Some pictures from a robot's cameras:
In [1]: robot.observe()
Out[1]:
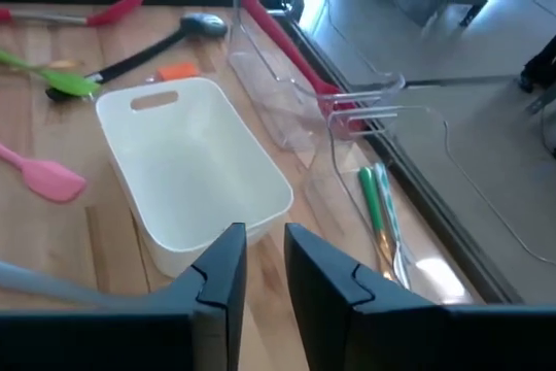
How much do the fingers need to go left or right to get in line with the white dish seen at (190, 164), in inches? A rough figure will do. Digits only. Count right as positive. -3
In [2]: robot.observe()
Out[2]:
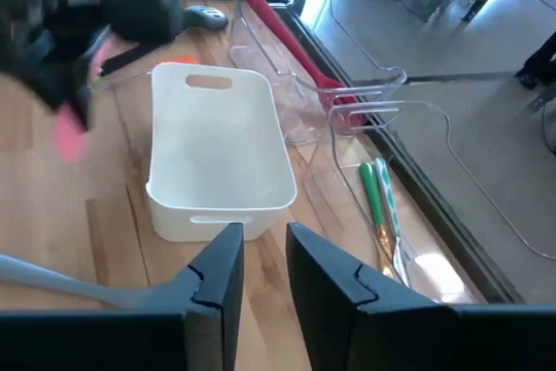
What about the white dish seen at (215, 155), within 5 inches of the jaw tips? No.
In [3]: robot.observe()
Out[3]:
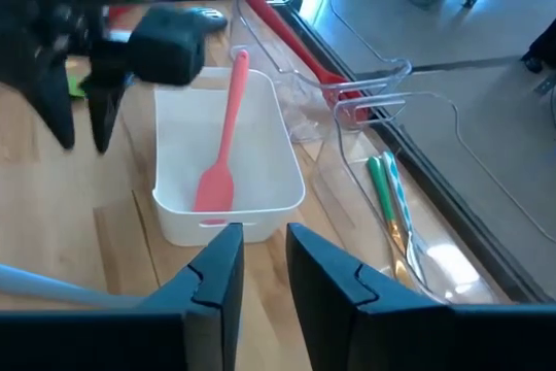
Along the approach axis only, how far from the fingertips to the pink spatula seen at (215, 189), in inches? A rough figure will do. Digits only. 9
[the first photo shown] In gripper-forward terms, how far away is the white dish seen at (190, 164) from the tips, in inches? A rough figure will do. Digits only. 12
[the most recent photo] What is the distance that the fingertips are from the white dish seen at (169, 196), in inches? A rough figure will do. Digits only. 11
